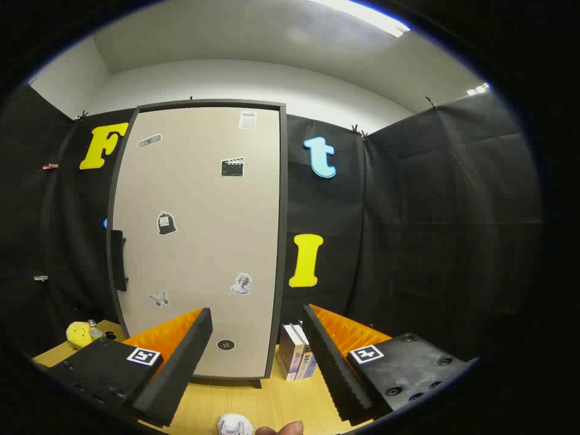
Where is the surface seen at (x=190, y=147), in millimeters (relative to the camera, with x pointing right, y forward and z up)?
(-204, 357, 176)

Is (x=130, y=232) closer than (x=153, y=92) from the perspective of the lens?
Yes

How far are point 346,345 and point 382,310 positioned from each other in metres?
1.02

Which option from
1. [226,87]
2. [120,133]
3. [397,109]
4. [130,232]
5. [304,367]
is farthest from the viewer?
[397,109]

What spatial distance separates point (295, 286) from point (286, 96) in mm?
1290

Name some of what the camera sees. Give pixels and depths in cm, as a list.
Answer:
- shoe cabinet (202, 235): 35.7 cm

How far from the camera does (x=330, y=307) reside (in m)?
1.00

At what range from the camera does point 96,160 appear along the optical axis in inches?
24.18

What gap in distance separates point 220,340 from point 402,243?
892mm

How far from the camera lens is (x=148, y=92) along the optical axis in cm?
76.4

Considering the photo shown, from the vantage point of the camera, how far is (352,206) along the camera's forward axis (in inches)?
42.03

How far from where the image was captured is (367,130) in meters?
1.19

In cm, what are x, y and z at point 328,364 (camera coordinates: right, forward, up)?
(2.6, 7.7, -8.9)

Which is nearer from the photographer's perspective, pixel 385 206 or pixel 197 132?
pixel 197 132

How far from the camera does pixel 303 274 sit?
37.61 inches

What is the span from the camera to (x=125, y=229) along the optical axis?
1.019 feet

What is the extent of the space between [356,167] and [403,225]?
466 mm

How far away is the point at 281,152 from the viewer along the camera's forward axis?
411 mm
